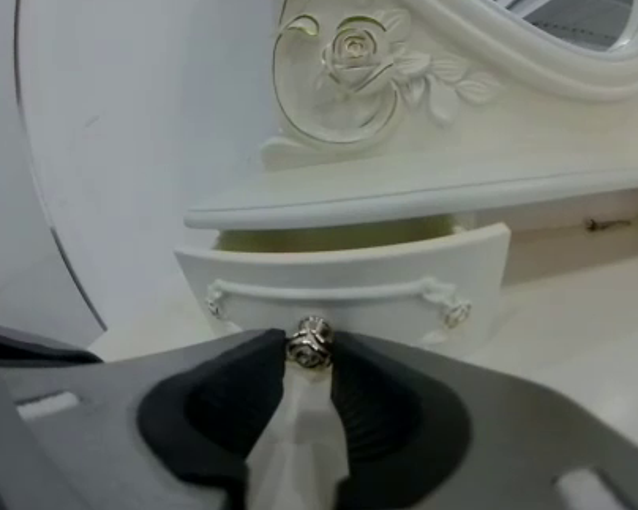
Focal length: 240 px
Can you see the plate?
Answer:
No.
Depth-wise, the point at (348, 370) or the point at (384, 63): which comes first?
Answer:
The point at (348, 370).
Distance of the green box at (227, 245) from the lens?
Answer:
This image doesn't seem to have a green box in it.
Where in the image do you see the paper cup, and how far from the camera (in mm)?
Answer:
I'd need a view that shows the paper cup, and this one doesn't.
From where the camera is, is the point at (476, 33) the more distant one compared to the point at (182, 157)?
Answer:
No.
